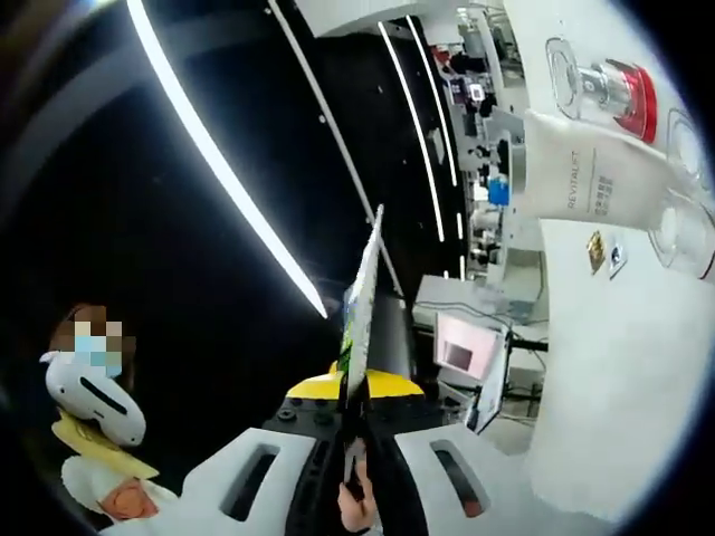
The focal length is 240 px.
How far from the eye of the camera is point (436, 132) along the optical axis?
4.754 m

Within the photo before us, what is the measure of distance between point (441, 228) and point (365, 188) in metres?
2.979

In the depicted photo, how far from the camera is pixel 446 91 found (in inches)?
150.83

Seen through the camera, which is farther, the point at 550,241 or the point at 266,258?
the point at 266,258

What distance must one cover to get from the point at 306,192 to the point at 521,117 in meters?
2.326

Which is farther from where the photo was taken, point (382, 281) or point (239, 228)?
point (382, 281)

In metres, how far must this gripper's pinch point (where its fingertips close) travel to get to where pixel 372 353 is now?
0.875

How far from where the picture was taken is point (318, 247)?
2.876m

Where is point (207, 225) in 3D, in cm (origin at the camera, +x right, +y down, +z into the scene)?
(-123.6, -37.8, 170.1)

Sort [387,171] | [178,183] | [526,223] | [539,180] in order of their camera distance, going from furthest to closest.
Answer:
1. [387,171]
2. [526,223]
3. [178,183]
4. [539,180]

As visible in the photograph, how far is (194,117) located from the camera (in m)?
1.115

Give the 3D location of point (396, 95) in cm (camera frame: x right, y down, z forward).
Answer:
(80.3, -331.7, 356.0)

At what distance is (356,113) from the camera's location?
2.922 metres

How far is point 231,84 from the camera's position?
1.588m

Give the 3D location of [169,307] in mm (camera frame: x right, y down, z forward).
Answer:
(-1489, 306, 1469)

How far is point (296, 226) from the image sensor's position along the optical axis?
258.2 cm

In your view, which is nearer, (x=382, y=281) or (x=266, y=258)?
(x=266, y=258)

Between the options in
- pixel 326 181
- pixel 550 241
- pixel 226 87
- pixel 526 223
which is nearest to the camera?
pixel 550 241

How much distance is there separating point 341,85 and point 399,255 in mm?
3096

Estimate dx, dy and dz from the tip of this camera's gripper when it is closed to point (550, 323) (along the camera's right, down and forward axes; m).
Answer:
(0.536, 0.094, 0.351)

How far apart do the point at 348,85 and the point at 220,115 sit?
198.1 cm

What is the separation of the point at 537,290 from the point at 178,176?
4505mm

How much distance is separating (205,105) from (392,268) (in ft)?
12.248

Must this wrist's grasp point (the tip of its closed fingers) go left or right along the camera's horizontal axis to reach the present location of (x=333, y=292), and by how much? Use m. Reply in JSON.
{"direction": "left", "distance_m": 0.082}

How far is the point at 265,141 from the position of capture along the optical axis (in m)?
2.076

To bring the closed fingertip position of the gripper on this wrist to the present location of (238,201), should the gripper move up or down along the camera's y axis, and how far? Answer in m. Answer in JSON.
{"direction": "up", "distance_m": 0.561}

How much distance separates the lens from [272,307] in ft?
7.489
